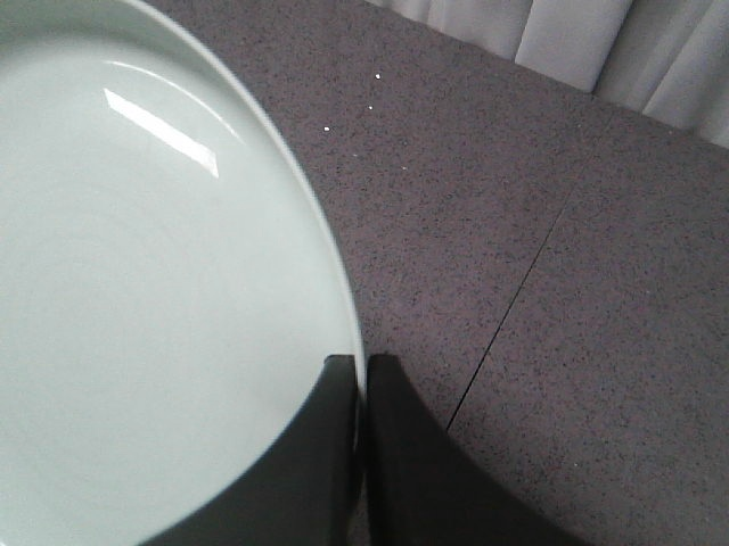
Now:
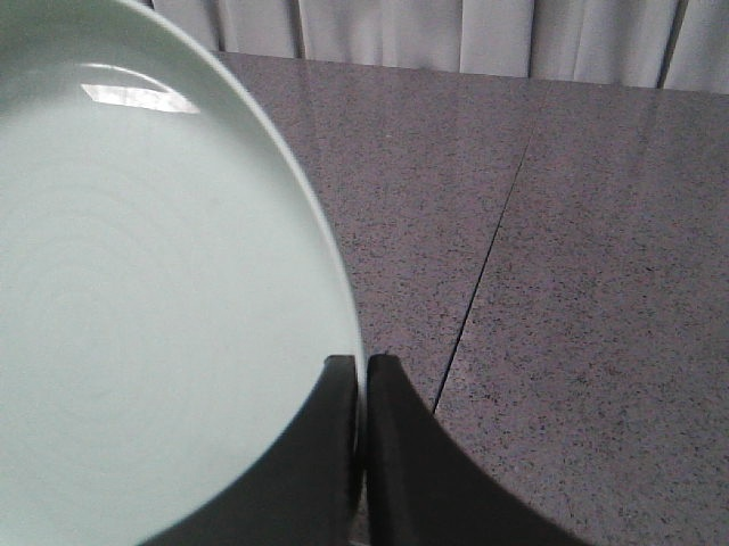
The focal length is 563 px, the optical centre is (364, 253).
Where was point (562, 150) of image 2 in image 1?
[590, 242]
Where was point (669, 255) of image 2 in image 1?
[648, 447]
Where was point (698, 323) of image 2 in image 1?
out of view
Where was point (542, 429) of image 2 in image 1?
out of view
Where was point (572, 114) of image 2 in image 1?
[621, 177]
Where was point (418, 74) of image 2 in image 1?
[464, 54]
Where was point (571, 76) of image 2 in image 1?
[641, 107]
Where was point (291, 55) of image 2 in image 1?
out of view
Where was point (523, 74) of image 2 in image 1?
[587, 87]
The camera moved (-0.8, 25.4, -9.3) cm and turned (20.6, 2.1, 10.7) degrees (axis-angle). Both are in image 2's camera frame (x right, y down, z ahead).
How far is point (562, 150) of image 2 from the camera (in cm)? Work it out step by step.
Match in image 1: (590, 242)
Lens distortion: small
Without the rotation = (590, 242) rotated by (-20.6, -2.1, -10.7) degrees = (589, 407)
Parallax in y = 407 - 150 = 257 px
Pixels from centre = 407 - 253 = 154 px
Depth = (focal length · move down - pixels from centre · move ahead) / parallax = (563 · 25.4 - 154 · (-9.3)) / 257 = (14300.2 - (-1432.2)) / 257 = 15732.4 / 257 = 61.2 cm
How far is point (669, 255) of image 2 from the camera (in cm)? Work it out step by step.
Match in image 1: (648, 447)
Lens distortion: small
Without the rotation = (648, 447) rotated by (-20.6, -2.1, -10.7) degrees = (733, 638)
Parallax in y = 638 - 255 = 383 px
Pixels from centre = 638 - 253 = 385 px
Depth = (focal length · move down - pixels from centre · move ahead) / parallax = (563 · 25.4 - 385 · (-9.3)) / 383 = (14300.2 - (-3580.5)) / 383 = 17880.7 / 383 = 46.7 cm
